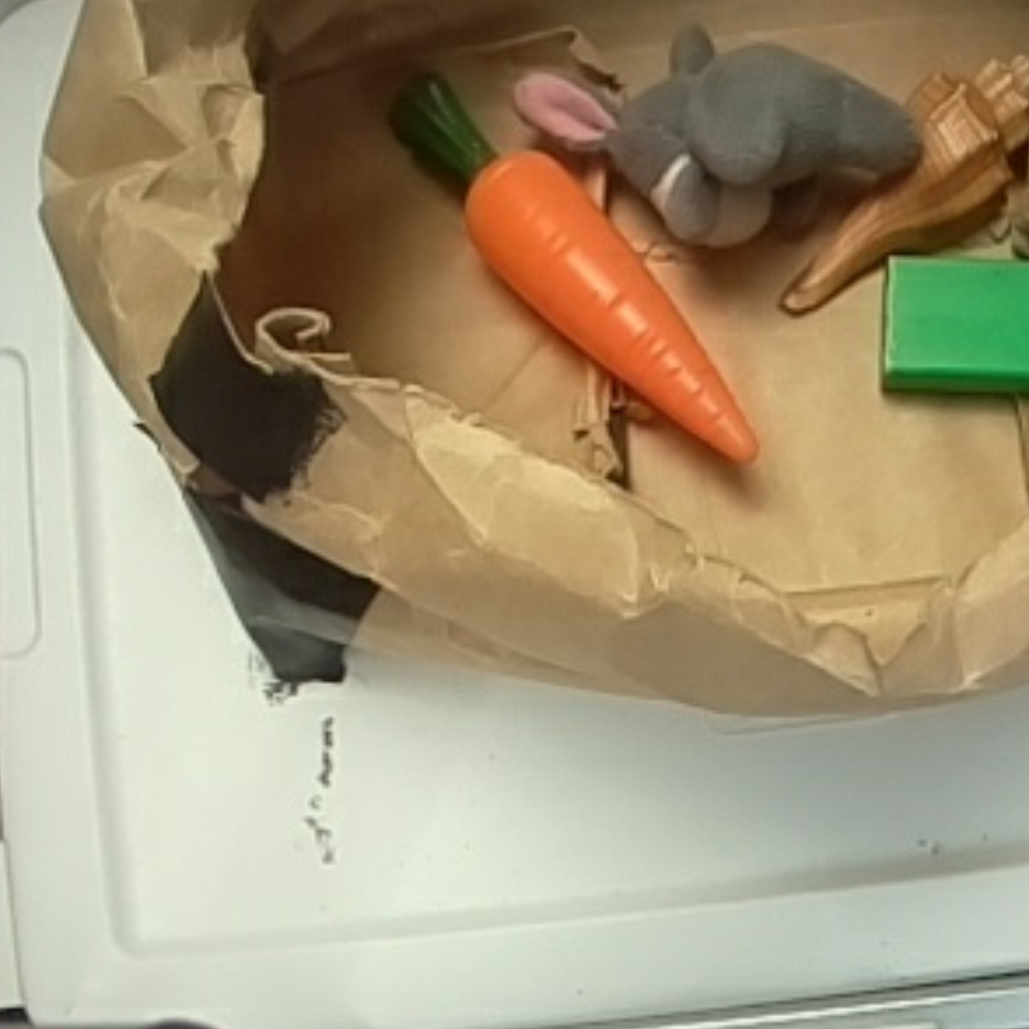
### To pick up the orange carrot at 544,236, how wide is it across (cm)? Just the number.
2.6

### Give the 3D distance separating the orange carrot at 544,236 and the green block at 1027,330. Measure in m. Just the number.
0.115

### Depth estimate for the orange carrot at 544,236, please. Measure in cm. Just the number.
26.5

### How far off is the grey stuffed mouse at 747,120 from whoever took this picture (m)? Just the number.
0.238

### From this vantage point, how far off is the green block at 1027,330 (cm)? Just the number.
27.0

